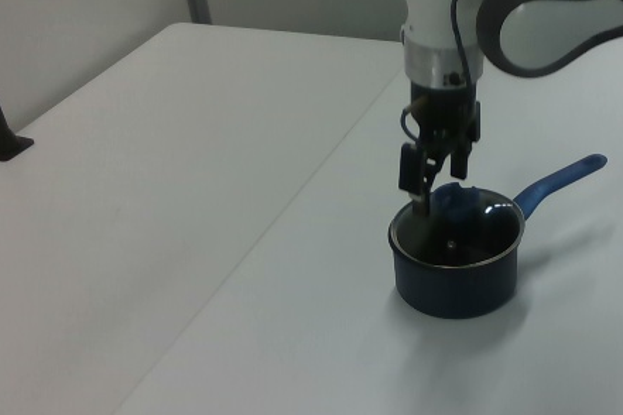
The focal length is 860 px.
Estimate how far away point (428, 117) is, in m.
0.951
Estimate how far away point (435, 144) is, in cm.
97.3
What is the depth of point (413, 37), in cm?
89.9
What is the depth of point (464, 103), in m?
0.943
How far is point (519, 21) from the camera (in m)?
0.772
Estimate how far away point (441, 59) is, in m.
0.895
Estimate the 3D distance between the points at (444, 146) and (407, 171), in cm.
5.5
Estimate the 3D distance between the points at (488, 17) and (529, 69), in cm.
6.2
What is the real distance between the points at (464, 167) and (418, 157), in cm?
13.6
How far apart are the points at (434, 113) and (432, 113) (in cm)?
0.2
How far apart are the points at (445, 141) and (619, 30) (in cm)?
25.8
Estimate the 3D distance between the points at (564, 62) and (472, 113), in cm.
17.6
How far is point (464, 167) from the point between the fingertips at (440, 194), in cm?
4.8
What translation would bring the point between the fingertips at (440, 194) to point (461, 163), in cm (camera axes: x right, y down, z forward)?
2.7, -3.9, 1.2
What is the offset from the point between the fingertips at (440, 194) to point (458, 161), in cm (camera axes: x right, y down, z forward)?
2.3, -4.1, 1.4
